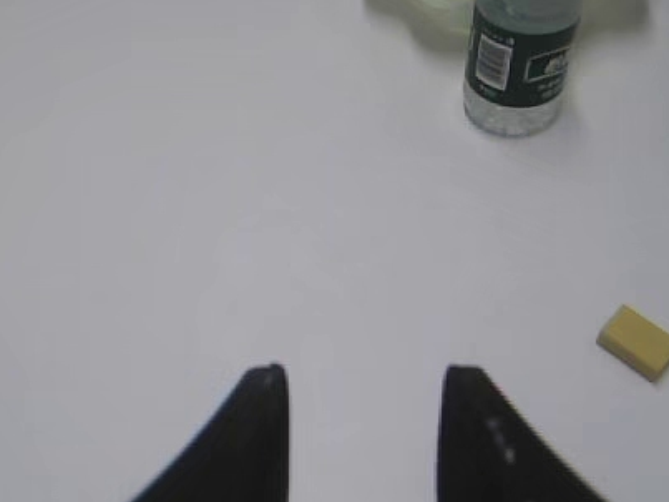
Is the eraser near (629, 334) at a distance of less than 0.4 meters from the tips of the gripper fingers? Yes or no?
yes
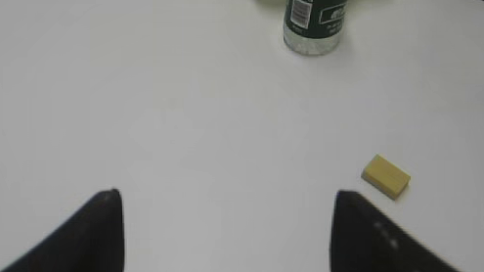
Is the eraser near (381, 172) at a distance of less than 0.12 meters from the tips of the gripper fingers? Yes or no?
no
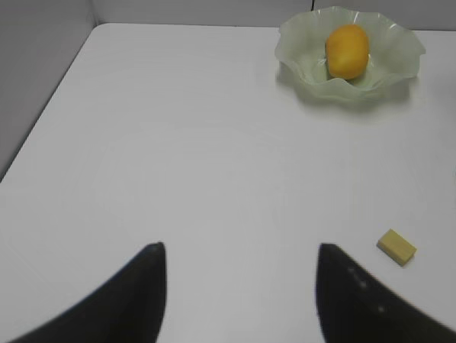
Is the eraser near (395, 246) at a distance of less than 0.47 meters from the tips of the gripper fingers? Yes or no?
yes
